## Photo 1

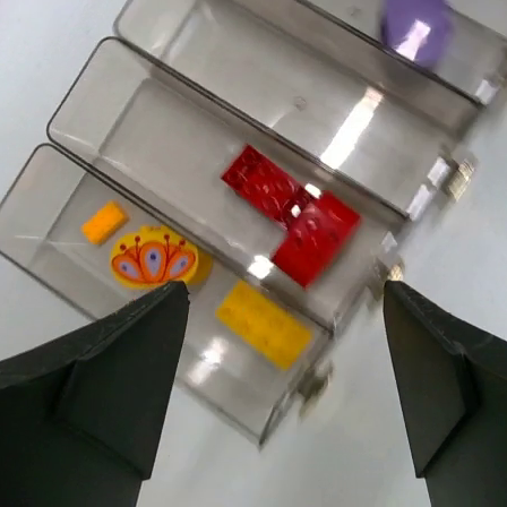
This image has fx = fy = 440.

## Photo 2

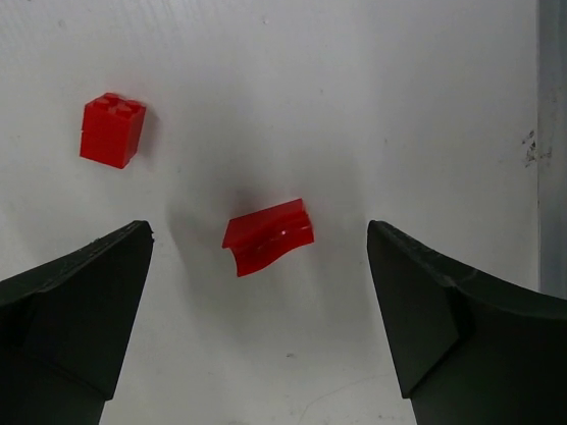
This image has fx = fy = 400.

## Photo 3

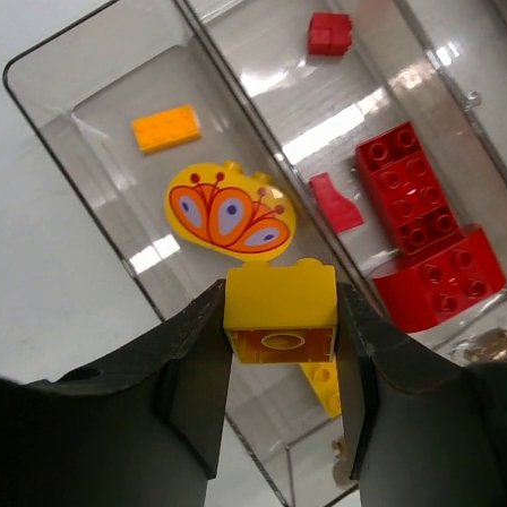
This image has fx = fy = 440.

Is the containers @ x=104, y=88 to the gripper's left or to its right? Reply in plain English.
From the hand's current position, the containers @ x=104, y=88 is to the left.
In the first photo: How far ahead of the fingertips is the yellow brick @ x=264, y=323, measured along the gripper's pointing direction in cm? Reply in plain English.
In the gripper's forward direction, the gap from the tips to the yellow brick @ x=264, y=323 measures 6.7 centimeters.
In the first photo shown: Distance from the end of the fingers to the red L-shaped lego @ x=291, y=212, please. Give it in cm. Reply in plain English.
Measured from the fingertips, the red L-shaped lego @ x=291, y=212 is 15.4 centimeters away.
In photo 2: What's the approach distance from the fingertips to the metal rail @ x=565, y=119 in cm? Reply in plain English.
The along-axis distance from the fingertips to the metal rail @ x=565, y=119 works out to 2.4 centimeters.
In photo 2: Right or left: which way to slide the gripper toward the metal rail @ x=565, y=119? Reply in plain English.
The lateral correction needed for the metal rail @ x=565, y=119 is to the right.
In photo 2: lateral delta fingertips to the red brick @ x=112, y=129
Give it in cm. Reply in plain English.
I need to move sideways to line up with the red brick @ x=112, y=129, and the move is 4.8 centimeters to the left.
